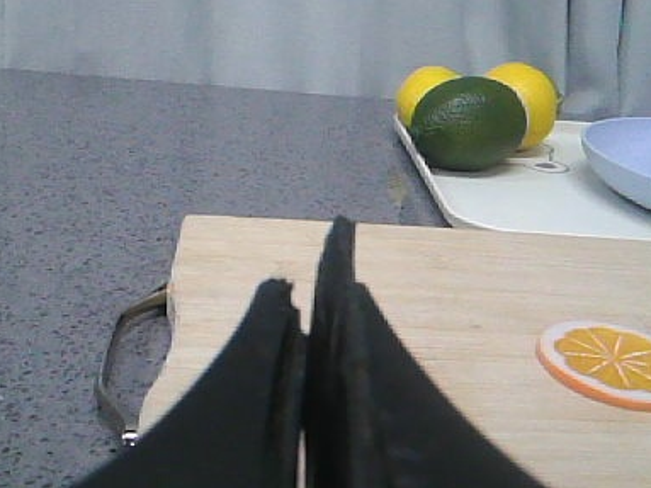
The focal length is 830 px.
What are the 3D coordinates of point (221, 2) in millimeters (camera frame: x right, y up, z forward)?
(-95, 219, 741)

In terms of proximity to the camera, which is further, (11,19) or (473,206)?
(11,19)

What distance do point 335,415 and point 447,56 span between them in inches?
28.33

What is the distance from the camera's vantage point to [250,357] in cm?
9.9

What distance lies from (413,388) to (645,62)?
2.585ft

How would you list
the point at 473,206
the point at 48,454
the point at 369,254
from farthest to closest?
the point at 473,206, the point at 369,254, the point at 48,454

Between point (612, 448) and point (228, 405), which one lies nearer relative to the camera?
point (228, 405)

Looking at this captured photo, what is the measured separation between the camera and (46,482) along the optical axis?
0.850 ft

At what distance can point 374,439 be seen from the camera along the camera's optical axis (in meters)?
0.080

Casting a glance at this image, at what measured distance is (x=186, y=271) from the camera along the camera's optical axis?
36.4 centimetres

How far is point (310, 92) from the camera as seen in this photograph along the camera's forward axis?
78.4 centimetres

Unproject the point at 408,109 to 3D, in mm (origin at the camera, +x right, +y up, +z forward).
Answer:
(63, 102, 625)

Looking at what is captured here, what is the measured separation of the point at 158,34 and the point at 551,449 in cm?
58.3

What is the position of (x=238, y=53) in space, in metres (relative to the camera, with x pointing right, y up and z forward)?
(-0.081, 0.177, 0.762)

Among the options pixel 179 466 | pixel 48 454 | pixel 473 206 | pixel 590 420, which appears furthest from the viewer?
pixel 473 206

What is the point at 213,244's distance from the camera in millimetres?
394

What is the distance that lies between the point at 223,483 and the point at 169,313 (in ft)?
0.912

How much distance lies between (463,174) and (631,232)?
121 millimetres

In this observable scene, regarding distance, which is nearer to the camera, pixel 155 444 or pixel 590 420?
pixel 155 444

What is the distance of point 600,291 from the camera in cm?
38.8

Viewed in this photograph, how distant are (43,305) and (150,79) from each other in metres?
0.448

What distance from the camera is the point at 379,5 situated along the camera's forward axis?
0.752 meters

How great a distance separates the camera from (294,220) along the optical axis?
47.6cm
